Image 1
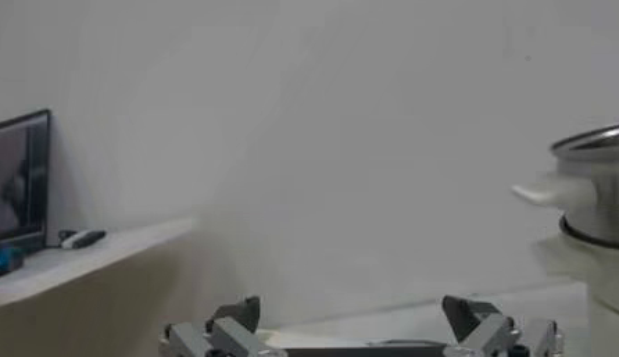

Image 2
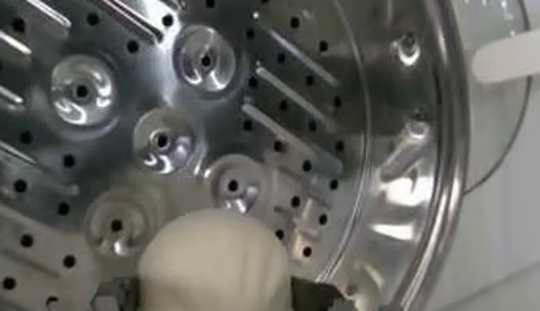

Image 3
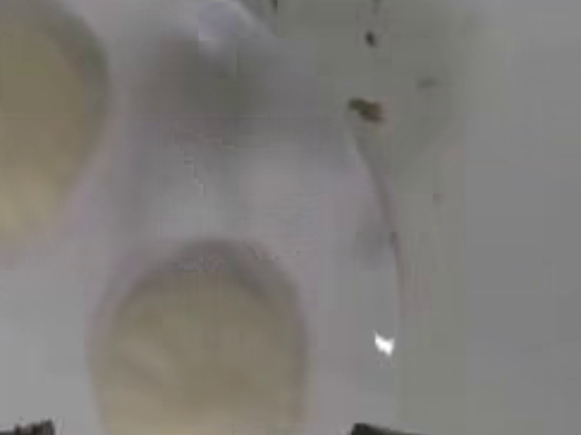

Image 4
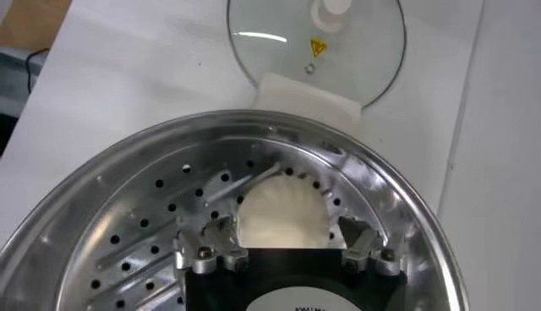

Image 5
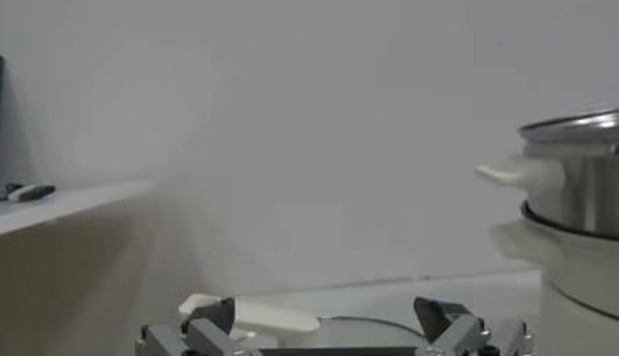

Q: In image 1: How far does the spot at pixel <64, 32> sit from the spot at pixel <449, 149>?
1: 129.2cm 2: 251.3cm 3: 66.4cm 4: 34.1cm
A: 3
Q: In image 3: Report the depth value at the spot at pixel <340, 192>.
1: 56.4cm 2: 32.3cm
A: 2
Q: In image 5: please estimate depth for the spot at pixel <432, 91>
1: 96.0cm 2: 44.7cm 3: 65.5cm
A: 3
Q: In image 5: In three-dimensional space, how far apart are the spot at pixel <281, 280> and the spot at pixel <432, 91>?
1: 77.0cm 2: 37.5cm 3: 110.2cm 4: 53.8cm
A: 2
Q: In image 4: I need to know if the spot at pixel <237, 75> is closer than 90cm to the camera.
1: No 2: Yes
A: 2
